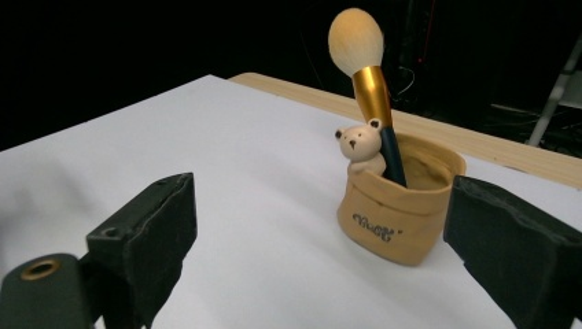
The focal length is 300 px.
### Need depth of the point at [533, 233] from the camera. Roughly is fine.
6cm

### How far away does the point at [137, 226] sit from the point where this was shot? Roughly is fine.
6cm

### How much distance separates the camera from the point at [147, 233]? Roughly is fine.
7cm

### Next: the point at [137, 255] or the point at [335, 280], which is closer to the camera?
the point at [137, 255]

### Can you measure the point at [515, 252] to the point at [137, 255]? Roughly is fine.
8cm

